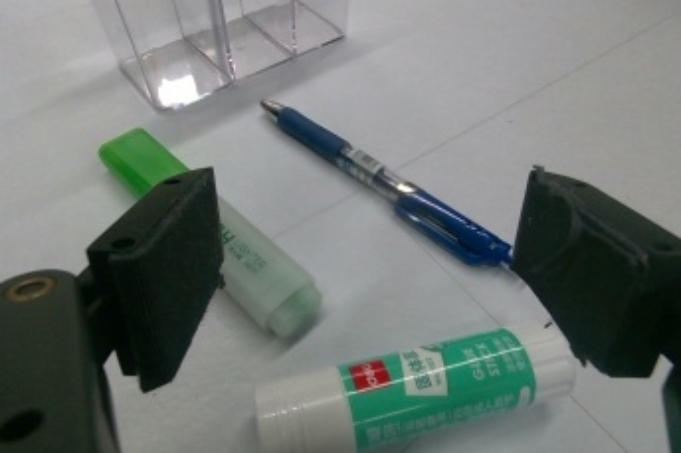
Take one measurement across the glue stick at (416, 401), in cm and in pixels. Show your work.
Physical size ≈ 2.3 cm
Opposite edges: (404, 350), (424, 431)
Apparent size = √((424 - 404)² + (431 - 350)²) = 83 px
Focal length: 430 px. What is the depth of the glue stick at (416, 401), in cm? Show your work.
Distance from the camera = focal length × physical size / apparent size = 430 × 2.3 / 83 = 11.9 cm
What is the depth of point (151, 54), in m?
0.200
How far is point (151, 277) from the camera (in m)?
0.075
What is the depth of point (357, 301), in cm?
16.3
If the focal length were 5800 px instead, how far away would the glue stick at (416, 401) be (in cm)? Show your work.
Distance from the camera = focal length × physical size / apparent size = 5800 × 2.3 / 83 = 160.7 cm
